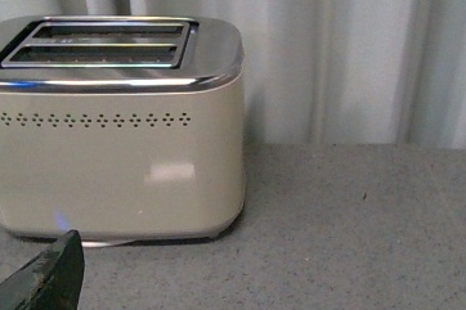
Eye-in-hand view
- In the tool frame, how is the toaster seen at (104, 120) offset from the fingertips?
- Left by 11.9 centimetres, down by 13.1 centimetres, forward by 28.7 centimetres
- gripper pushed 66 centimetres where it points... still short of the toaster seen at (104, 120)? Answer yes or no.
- No
